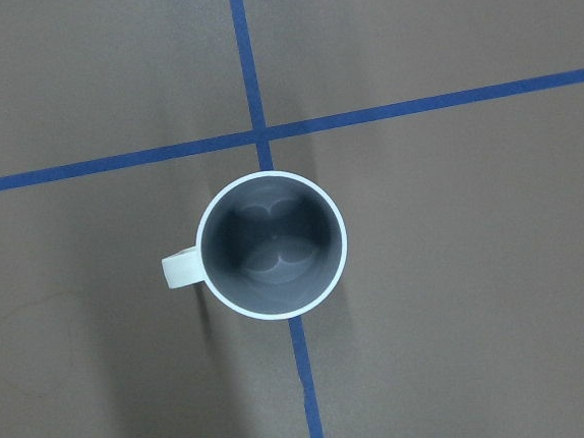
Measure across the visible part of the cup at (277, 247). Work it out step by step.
Real size: about 8.4 cm
Endpoints: (201, 219), (342, 271)
Size in the image = sqrt((342 - 201)^2 + (271 - 219)^2) = 150 px
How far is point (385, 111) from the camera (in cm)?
36.3
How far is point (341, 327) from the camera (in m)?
0.36
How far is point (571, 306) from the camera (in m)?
0.36
